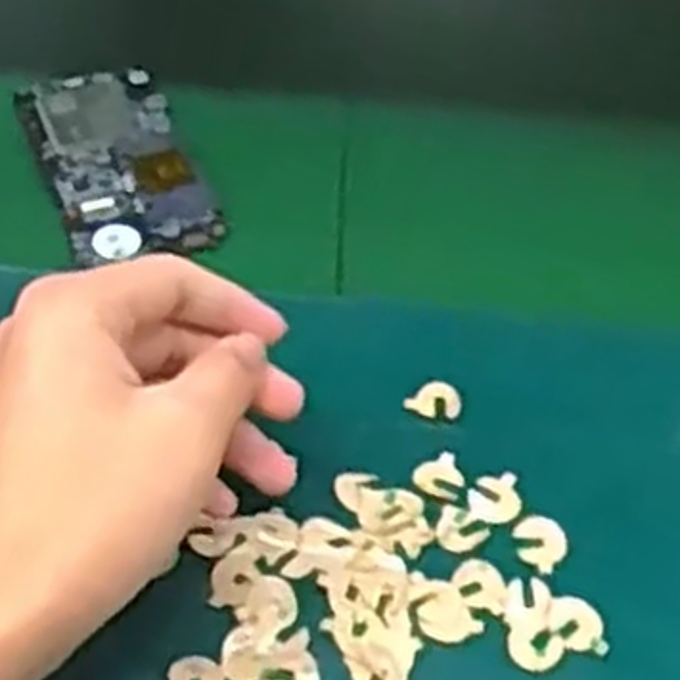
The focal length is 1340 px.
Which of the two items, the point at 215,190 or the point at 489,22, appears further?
the point at 489,22

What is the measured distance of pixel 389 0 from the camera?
989mm

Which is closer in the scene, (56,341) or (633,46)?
(56,341)

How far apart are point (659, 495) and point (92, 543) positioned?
0.221 metres

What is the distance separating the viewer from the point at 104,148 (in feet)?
1.983

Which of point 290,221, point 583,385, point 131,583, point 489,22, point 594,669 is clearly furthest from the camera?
point 489,22

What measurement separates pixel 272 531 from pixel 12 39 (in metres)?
0.455

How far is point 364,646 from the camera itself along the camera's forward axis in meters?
0.439

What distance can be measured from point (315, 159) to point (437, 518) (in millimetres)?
209

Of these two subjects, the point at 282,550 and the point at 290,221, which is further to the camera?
the point at 290,221

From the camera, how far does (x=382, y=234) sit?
0.592m

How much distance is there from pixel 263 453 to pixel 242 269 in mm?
132

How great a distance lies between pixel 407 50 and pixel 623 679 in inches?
25.60

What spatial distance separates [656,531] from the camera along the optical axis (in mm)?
482

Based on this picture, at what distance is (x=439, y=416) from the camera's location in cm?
50.6

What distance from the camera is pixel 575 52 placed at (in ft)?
3.336

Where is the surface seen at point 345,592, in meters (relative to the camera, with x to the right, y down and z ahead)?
(0.002, 0.084, 0.452)

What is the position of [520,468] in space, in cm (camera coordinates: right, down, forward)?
(6.4, 4.6, 49.2)

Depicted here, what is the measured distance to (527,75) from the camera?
40.18 inches

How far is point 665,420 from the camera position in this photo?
0.516 metres

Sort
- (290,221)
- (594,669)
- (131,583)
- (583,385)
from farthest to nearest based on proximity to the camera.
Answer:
(290,221)
(583,385)
(594,669)
(131,583)

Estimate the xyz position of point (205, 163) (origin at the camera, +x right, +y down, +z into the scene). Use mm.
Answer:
(-61, -80, 604)

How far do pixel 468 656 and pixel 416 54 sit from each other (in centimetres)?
64.7
